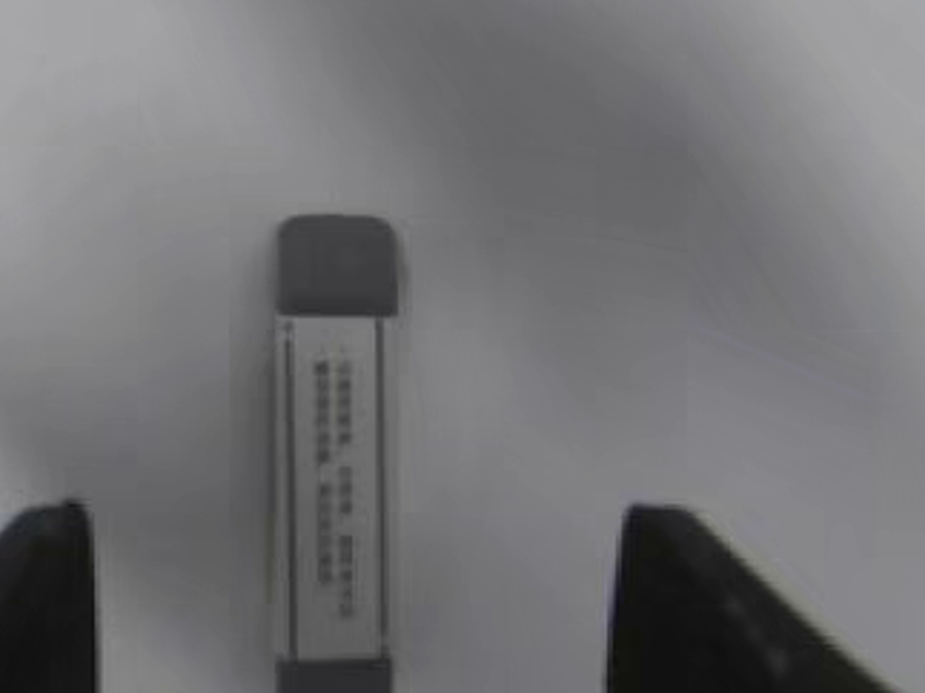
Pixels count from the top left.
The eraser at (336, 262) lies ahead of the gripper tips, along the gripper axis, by 3.2 inches.
